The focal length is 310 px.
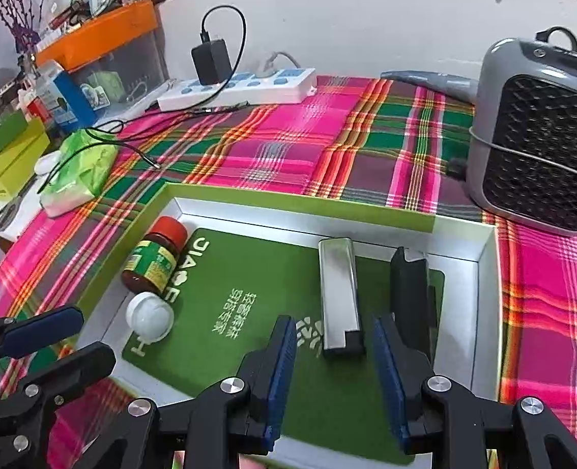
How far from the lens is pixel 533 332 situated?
5.29 inches

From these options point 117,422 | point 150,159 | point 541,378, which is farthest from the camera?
point 150,159

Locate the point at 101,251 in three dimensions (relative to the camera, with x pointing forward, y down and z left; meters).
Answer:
(0.257, 0.014, 0.178)

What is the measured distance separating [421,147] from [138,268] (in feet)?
0.858

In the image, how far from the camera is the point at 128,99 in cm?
54.8

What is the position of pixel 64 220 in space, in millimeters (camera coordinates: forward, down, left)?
(314, -20, 278)

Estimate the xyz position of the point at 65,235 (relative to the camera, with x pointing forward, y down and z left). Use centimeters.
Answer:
(29.3, -0.2, 25.8)

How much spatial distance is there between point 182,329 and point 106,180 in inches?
10.30

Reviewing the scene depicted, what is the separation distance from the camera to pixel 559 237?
0.173m

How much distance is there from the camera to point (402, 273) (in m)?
0.151

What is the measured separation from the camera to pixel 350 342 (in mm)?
150

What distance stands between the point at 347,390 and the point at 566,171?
18.7 centimetres

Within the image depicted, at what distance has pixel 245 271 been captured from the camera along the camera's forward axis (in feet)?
0.675

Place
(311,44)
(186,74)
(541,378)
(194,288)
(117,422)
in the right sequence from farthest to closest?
(186,74) → (311,44) → (194,288) → (541,378) → (117,422)

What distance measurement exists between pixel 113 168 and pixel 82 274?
6.93 inches

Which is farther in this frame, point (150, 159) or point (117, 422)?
point (150, 159)

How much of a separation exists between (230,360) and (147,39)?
669 millimetres

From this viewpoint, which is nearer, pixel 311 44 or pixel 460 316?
pixel 460 316

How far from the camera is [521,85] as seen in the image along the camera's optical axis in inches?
4.92

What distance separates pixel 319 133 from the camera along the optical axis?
0.317m

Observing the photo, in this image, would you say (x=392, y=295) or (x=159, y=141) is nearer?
(x=392, y=295)

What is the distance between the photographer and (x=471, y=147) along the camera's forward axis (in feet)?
0.600

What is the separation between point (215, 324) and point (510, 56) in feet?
0.783
